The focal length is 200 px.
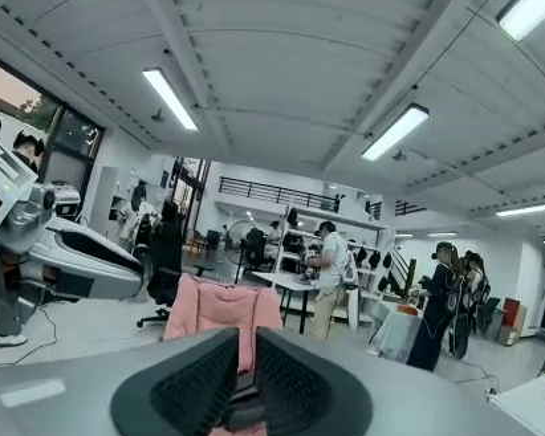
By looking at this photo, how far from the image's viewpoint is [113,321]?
1604 millimetres

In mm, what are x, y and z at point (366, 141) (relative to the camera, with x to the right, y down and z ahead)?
(1455, -1180, 2918)

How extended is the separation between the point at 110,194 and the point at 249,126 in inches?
104.17

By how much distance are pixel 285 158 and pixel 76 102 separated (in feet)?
13.110

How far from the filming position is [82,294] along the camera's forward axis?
0.381 ft

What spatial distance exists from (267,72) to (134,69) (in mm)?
1718

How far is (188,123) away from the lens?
101.40 inches

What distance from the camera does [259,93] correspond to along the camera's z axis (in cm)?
235.2

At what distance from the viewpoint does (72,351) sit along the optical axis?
946 millimetres

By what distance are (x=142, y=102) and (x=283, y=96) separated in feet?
7.477

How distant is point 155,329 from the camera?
1.762m

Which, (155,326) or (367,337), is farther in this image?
(367,337)

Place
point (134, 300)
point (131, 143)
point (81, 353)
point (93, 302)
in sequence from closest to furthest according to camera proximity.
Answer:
point (81, 353) → point (93, 302) → point (134, 300) → point (131, 143)

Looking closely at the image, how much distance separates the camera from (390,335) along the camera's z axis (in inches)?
82.29

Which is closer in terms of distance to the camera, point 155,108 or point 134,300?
point 134,300

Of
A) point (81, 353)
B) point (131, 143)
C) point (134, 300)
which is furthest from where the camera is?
point (131, 143)

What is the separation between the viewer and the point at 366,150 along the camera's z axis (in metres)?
2.505

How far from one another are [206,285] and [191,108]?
2691 mm

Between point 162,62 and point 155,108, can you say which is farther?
point 155,108

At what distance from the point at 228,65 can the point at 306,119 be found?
128.3cm

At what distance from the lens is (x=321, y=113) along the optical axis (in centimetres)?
253.3

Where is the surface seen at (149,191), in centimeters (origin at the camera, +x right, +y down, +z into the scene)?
(-260.5, -60.6, 378.2)

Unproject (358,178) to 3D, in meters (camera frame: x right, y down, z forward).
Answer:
(1.838, -0.852, 4.166)
